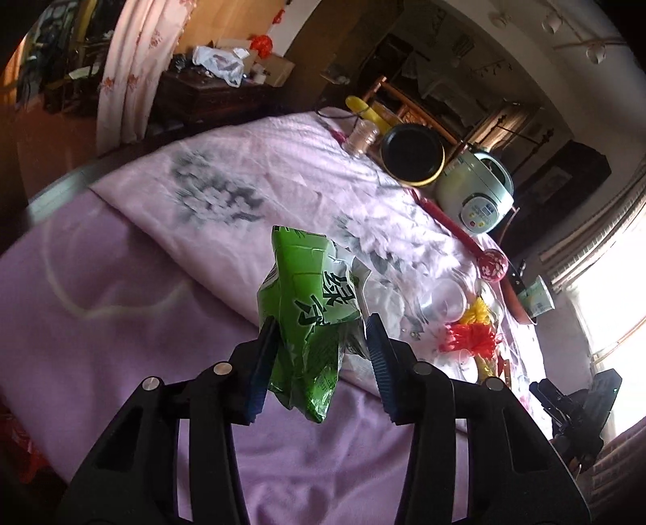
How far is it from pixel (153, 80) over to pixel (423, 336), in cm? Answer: 187.6 cm.
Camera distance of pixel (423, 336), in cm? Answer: 25.1 cm.
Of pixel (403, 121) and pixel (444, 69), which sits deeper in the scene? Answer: Pixel (444, 69).
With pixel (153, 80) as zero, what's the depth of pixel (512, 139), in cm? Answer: 119.3 cm.
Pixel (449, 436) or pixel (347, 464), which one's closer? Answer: Pixel (449, 436).
